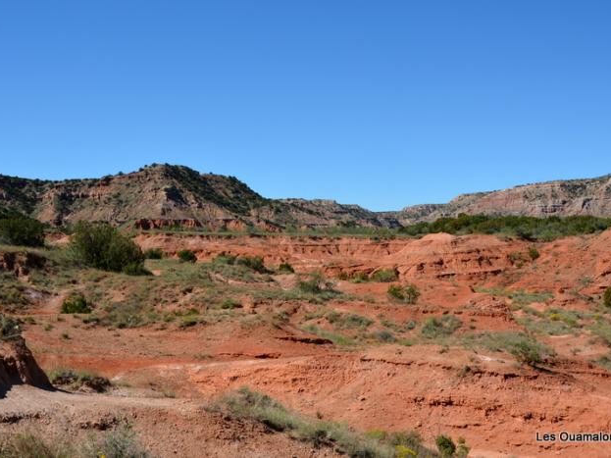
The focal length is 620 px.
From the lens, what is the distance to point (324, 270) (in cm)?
5505

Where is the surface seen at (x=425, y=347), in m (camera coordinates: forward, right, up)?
(18.62, 3.57, -3.54)

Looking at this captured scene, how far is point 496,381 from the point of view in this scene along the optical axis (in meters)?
16.4

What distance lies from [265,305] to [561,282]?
2590 centimetres

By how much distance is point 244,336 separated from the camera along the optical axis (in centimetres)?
2307

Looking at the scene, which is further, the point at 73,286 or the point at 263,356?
the point at 73,286

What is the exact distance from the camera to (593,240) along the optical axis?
5272 centimetres

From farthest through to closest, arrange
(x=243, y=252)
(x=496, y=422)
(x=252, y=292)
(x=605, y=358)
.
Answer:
(x=243, y=252)
(x=252, y=292)
(x=605, y=358)
(x=496, y=422)

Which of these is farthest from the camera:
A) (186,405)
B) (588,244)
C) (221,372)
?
(588,244)

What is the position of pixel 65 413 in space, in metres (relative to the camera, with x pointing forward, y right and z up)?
(9.17, -3.55, -2.73)

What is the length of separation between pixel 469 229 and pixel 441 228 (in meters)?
5.62

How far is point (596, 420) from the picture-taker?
50.1 feet

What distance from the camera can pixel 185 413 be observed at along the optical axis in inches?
389

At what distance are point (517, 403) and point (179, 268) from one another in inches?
1217

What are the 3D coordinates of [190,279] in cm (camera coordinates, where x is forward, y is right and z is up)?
(3363, -621, -276)

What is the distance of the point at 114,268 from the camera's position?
129 ft

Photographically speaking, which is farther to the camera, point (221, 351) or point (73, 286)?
point (73, 286)

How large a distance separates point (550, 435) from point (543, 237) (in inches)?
1904

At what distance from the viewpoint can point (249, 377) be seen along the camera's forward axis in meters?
18.5

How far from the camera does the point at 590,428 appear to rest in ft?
49.7

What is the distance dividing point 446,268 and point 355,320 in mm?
28090

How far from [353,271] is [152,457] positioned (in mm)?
46608

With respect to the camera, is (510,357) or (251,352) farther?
(251,352)
